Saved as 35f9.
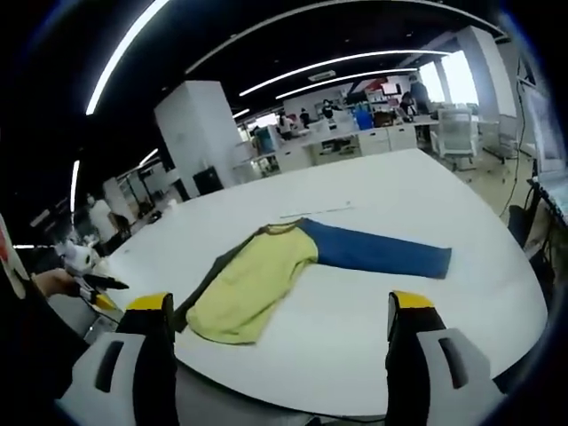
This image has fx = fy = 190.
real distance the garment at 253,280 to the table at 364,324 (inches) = 11
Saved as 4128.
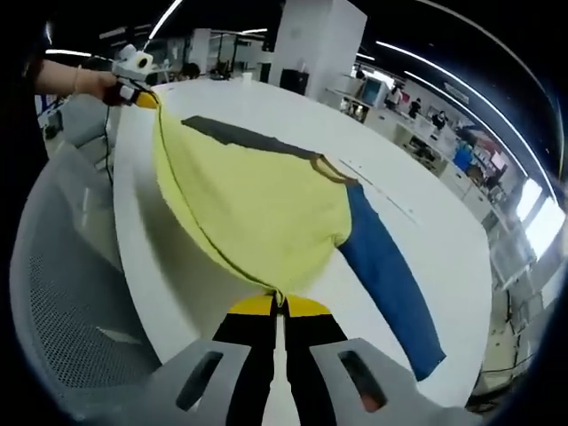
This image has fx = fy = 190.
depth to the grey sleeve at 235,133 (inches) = 20
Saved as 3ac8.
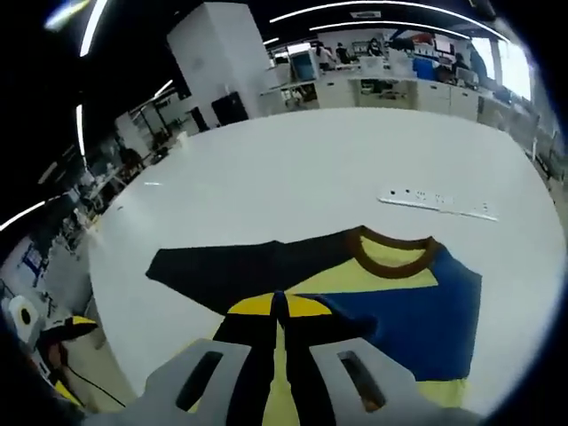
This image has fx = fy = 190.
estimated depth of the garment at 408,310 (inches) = 7
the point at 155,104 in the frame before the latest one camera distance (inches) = 9
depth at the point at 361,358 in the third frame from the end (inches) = 8
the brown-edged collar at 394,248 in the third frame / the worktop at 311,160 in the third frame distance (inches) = 13
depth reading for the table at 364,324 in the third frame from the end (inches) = 10
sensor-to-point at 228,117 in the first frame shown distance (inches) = 128
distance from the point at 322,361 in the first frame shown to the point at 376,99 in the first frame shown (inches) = 248
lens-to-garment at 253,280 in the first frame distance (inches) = 17
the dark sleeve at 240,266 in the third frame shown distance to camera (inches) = 12
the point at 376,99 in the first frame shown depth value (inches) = 174
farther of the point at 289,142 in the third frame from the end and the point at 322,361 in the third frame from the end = point at 289,142 in the third frame from the end
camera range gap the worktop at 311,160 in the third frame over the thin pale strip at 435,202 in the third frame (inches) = 8
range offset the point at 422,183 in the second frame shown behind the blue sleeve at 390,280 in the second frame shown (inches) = 13
